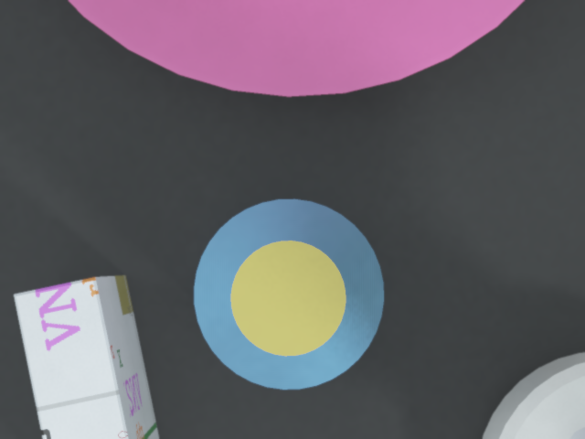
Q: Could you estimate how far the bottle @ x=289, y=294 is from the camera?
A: 30 centimeters.
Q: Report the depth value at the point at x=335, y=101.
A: 45 centimeters.
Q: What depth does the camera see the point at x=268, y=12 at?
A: 44 centimeters.
